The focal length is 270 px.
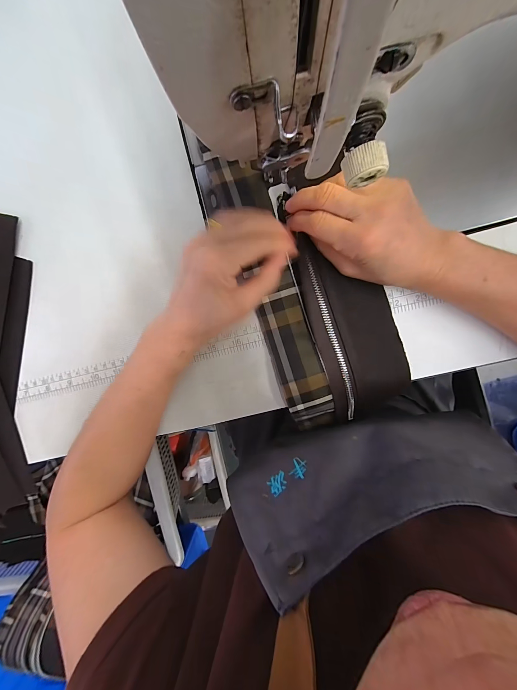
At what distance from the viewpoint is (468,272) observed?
0.205 meters

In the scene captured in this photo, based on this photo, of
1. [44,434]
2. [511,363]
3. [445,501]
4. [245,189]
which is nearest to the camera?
[445,501]

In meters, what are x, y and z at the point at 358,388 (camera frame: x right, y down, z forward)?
(0.095, 0.041, 0.256)

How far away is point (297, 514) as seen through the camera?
0.200m

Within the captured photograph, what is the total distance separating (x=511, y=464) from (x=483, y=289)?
0.130 meters

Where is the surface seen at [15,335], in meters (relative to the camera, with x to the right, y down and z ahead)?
(-0.247, -0.009, 0.276)

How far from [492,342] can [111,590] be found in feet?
1.210

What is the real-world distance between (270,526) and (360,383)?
142 mm

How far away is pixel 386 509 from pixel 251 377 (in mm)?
151

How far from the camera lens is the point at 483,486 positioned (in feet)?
0.571

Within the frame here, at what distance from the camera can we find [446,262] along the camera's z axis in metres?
0.209

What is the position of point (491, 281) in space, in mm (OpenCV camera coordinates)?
(175, -48, 204)

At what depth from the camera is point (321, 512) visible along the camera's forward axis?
7.60 inches

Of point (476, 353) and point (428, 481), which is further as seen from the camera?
point (476, 353)

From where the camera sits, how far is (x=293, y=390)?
258mm

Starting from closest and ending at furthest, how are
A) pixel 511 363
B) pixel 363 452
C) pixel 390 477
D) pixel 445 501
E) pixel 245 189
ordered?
pixel 445 501 → pixel 390 477 → pixel 363 452 → pixel 245 189 → pixel 511 363

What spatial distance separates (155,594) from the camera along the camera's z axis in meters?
0.195

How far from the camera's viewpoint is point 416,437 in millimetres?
215

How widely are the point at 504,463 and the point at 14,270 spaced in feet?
1.484

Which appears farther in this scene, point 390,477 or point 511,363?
point 511,363

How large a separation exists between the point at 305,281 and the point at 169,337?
0.129 meters

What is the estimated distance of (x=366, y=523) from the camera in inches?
6.34
